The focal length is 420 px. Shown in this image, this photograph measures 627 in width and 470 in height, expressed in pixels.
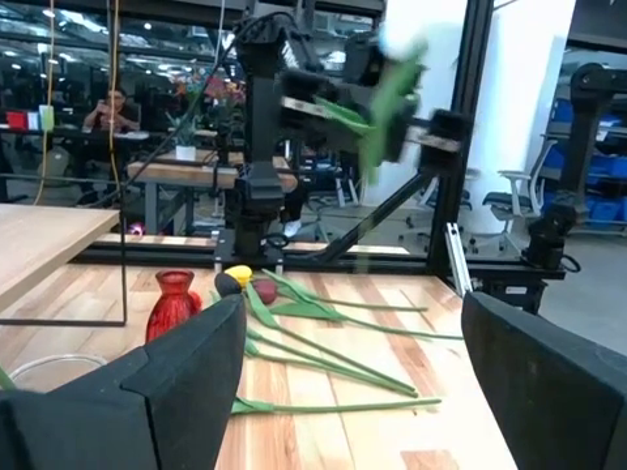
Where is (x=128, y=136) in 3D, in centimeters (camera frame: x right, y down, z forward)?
(-161.4, -86.1, 370.6)

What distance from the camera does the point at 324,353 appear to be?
0.518 meters

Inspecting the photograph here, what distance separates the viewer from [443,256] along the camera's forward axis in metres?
0.812

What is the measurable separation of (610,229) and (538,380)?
20.063 ft

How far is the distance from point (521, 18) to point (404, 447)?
498.5cm

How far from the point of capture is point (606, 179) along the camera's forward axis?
4.915 m

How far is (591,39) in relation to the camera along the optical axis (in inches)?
175.12

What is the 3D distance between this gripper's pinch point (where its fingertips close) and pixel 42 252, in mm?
330

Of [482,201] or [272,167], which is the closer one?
[272,167]

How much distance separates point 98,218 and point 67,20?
14.535 feet

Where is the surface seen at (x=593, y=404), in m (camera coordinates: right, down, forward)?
(0.042, 0.025, 0.062)

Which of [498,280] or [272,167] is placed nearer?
[272,167]

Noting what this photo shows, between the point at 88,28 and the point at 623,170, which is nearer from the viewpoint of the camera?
the point at 88,28

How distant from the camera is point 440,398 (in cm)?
44.8

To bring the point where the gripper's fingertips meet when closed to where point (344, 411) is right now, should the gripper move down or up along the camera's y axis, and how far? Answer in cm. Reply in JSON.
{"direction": "down", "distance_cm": 15.6}

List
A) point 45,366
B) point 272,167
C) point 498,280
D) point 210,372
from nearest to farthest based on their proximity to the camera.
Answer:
point 210,372
point 45,366
point 272,167
point 498,280

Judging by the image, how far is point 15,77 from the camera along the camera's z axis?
3913 mm

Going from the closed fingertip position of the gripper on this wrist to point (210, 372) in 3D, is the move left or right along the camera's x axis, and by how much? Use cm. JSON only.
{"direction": "left", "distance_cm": 3.1}

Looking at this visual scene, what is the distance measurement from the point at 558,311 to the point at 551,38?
2847 mm

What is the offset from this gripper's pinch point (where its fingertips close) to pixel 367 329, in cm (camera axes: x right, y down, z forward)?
(6.5, 11.3, 48.3)

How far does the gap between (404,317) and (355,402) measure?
228 mm

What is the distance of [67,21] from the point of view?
3.881 meters

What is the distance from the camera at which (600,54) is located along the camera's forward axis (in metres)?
4.484

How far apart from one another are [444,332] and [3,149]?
460.5cm

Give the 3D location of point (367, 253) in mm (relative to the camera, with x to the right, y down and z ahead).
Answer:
(111, 39, 867)

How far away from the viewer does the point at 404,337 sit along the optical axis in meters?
0.576

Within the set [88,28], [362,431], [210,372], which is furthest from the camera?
[88,28]
